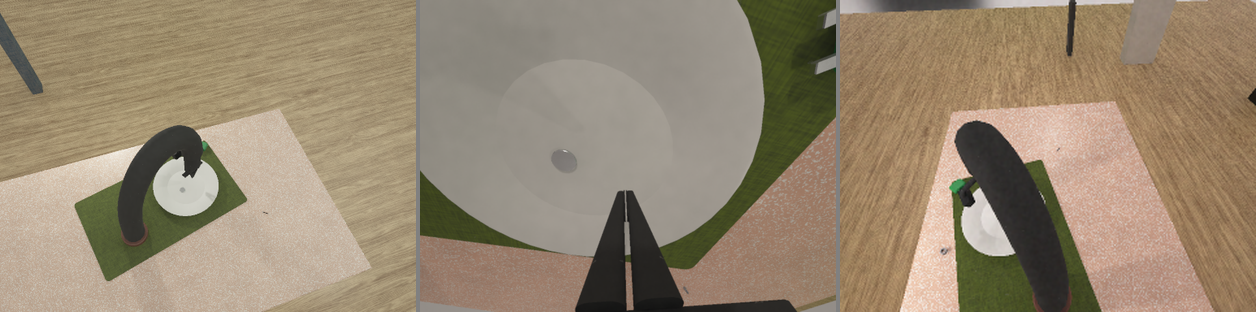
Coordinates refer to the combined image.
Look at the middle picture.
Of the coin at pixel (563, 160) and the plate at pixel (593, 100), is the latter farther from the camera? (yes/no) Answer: No
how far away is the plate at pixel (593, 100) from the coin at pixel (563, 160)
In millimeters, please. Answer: Close to 54 millimeters.
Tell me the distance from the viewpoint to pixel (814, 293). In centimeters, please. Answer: Its depth is about 27.3 centimeters.
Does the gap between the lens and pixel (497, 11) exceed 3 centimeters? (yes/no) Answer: Yes
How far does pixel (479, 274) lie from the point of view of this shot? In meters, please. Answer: 0.243 meters or so.
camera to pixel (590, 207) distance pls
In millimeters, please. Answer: I'd say 152 millimeters.
